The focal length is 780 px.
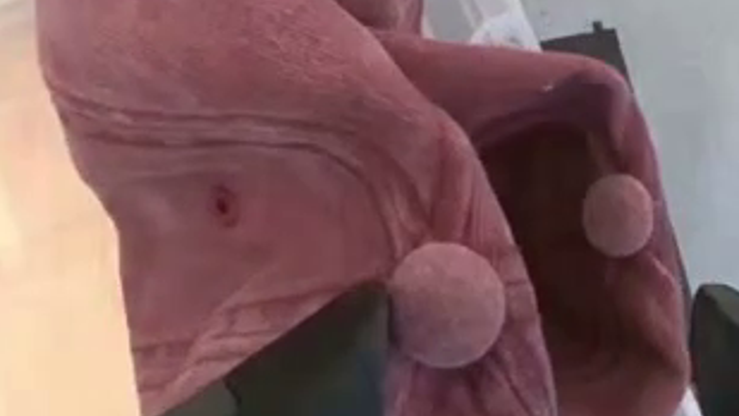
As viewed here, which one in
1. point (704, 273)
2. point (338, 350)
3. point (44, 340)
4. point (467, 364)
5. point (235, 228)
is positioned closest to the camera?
point (338, 350)

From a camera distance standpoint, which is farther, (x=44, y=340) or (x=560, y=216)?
(x=44, y=340)

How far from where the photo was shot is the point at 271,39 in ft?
0.395

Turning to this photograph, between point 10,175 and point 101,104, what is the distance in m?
0.211

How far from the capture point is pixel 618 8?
1179 millimetres

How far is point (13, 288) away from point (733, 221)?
1077 mm

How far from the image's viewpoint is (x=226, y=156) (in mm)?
130

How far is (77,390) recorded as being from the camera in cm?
31.0

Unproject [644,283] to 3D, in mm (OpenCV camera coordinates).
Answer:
(52, 14, 141)

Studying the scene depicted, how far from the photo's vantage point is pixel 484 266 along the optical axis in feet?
0.355

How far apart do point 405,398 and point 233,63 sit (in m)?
0.057

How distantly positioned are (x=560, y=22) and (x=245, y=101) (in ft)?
3.669

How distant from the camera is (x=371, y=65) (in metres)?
0.118

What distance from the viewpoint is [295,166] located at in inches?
4.94

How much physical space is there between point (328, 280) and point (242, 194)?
0.021m

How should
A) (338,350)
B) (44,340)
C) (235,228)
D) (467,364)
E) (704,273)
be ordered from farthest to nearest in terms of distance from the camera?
(704,273) → (44,340) → (235,228) → (467,364) → (338,350)

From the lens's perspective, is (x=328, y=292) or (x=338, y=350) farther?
(x=328, y=292)

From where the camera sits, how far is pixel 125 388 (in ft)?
1.023

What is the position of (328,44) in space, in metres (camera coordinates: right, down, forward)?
(-0.006, -0.025, 0.118)

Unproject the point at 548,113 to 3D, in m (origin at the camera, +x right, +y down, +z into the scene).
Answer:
(0.034, -0.018, 0.144)

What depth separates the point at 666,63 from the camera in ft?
3.844

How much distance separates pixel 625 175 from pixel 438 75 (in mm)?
40

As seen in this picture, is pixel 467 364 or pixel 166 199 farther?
pixel 166 199
